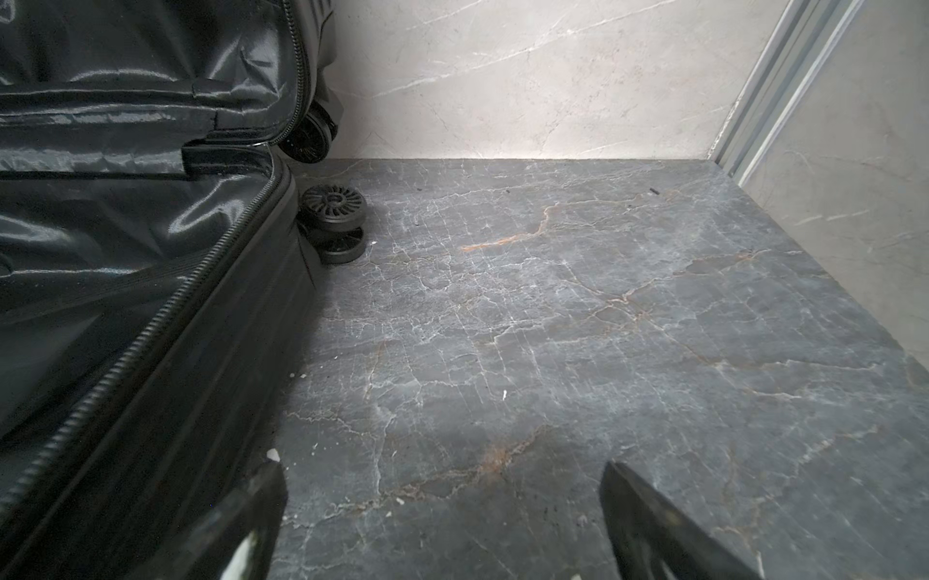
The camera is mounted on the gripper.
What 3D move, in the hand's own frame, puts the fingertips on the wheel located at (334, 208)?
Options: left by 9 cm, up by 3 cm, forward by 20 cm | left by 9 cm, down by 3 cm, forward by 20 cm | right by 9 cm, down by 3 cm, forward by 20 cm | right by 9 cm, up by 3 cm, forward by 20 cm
left by 9 cm, up by 3 cm, forward by 20 cm
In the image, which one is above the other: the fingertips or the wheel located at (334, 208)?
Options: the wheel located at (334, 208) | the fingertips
the wheel located at (334, 208)
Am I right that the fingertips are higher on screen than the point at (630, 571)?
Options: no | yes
yes
